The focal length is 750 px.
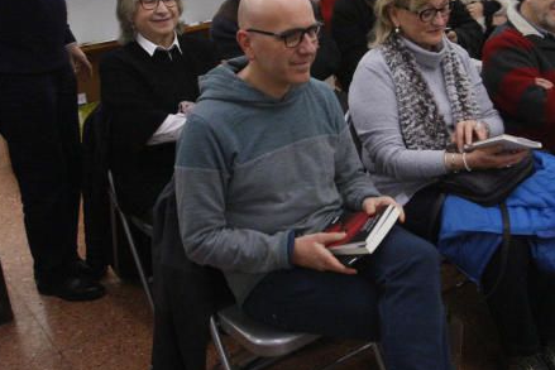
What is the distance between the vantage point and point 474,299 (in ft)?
9.73

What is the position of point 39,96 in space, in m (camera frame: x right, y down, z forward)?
(-0.87, -0.34, 2.95)

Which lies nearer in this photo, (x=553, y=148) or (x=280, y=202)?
(x=280, y=202)

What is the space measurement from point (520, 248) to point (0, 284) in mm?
1999

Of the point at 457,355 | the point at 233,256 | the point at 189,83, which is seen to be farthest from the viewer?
the point at 189,83

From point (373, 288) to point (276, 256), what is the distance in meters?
0.28

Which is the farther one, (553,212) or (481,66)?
(481,66)

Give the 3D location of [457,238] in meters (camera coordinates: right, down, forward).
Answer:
(0.55, 0.16, 2.25)

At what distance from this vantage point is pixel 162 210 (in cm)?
210

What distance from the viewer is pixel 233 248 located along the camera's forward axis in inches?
76.7

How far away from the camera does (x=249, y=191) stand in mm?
2035

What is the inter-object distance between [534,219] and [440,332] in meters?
0.49

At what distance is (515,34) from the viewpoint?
2.63 meters

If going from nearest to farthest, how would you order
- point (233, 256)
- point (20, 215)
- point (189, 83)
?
1. point (233, 256)
2. point (189, 83)
3. point (20, 215)

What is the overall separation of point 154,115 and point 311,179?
2.79 feet

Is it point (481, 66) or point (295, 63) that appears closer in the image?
point (295, 63)

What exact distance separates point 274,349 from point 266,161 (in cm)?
49

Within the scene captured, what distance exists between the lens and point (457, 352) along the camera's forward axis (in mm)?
2437

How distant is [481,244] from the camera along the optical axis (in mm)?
2225

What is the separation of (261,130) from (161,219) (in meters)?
0.37

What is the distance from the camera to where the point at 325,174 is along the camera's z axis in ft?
7.00

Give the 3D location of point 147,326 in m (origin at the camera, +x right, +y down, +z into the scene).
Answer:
(-0.48, 0.54, 3.03)

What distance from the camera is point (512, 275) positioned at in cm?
226
